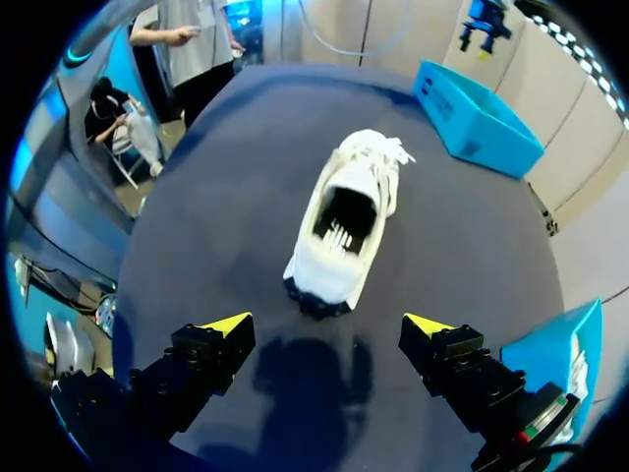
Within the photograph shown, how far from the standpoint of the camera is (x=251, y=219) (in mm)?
281

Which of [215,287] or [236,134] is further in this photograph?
[236,134]

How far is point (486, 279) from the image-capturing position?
0.864 feet

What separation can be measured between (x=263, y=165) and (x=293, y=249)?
167 millimetres

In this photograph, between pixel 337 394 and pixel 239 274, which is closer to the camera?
pixel 337 394

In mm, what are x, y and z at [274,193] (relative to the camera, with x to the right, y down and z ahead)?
(-82, -74, 303)

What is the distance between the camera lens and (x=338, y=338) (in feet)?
0.727

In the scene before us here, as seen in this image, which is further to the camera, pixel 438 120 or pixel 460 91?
pixel 438 120

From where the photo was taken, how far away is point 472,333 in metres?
0.068

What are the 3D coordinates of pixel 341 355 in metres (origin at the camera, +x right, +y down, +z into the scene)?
(0.015, 0.131, 0.213)

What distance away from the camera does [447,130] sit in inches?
14.97

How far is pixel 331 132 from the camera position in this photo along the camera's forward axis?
379 millimetres

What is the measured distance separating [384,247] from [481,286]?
0.177 metres

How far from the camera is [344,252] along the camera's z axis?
22.5 cm

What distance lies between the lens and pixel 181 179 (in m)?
0.310

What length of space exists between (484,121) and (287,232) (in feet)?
1.429

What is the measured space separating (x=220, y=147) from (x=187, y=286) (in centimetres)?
28.1
